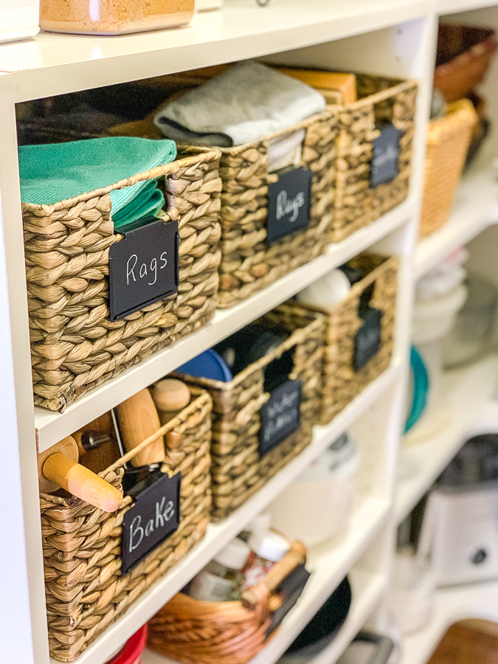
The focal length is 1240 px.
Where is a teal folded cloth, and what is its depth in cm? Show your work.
Pixel: (94, 172)
Edge pixels: (19, 172), (170, 161)
Size in the image = √((170 − 19)² + (172 − 161)²) = 151 px
True size ≈ 17.6 cm
Distance from the camera = focal length × true size ÷ size in the image = 1240 × 17.6 ÷ 151 = 144.5 cm
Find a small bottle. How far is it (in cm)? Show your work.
Pixel: (221, 575)
Edge pixels: (201, 600), (246, 544)
Size in the image = √((246 − 201)² + (600 − 544)²) = 72 px
True size ≈ 11.0 cm
Distance from the camera = focal length × true size ÷ size in the image = 1240 × 11.0 ÷ 72 = 189.4 cm
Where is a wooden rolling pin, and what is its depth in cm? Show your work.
Pixel: (74, 476)
Edge pixels: (41, 453), (118, 507)
Size in the image = √((118 − 41)² + (507 − 453)²) = 94 px
True size ≈ 10.4 cm
Distance from the camera = focal length × true size ÷ size in the image = 1240 × 10.4 ÷ 94 = 137.2 cm
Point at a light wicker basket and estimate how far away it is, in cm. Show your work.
Pixel: (99, 538)
Edge pixels: (49, 644), (210, 398)
Size in the image = √((210 − 49)² + (644 − 398)²) = 294 px
True size ≈ 35.1 cm
Distance from the camera = focal length × true size ÷ size in the image = 1240 × 35.1 ÷ 294 = 148.0 cm
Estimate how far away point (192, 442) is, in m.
1.62
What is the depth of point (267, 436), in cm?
181.2
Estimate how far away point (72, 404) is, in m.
1.37
